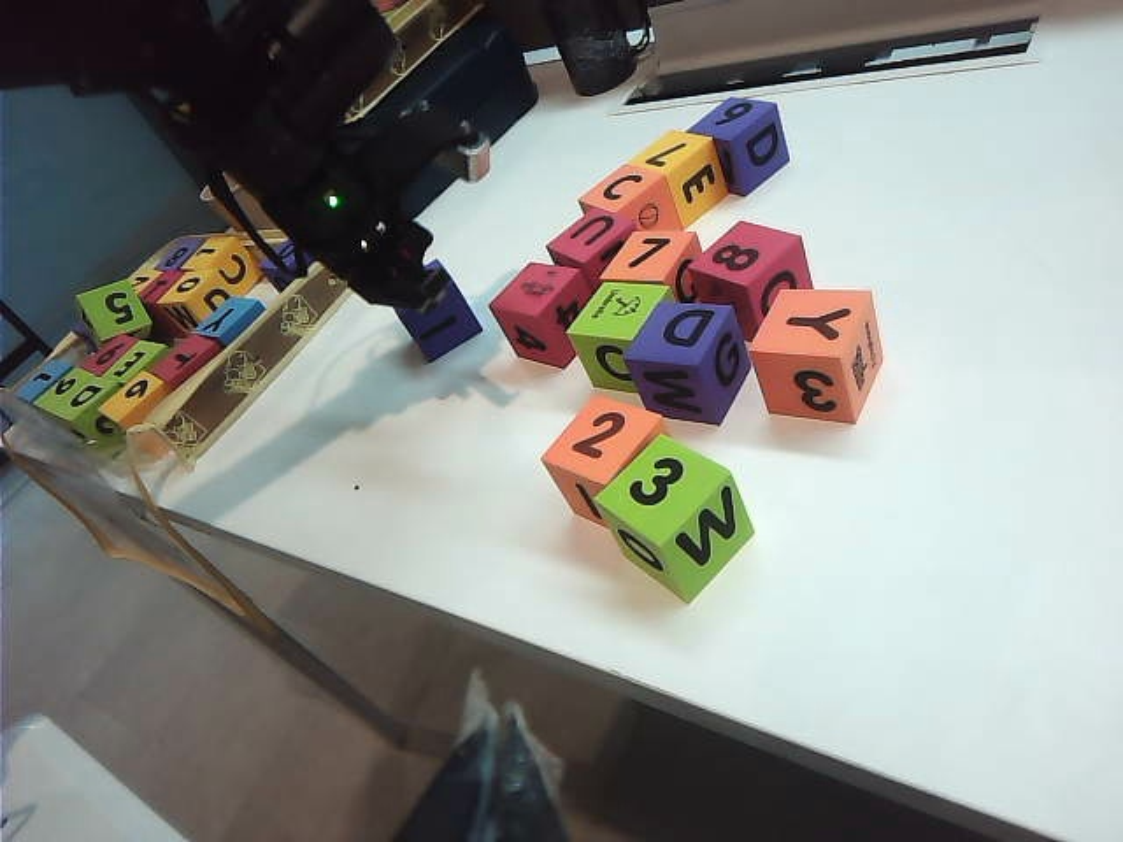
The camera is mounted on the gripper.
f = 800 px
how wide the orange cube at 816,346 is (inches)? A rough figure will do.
Around 3 inches, I'd say.
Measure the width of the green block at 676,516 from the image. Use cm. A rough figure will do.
7 centimetres or so.
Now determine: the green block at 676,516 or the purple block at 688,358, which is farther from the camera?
Probably the purple block.
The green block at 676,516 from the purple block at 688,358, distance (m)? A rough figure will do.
Best guess: 0.11 metres.
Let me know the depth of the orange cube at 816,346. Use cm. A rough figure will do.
It's roughly 41 centimetres from the lens.
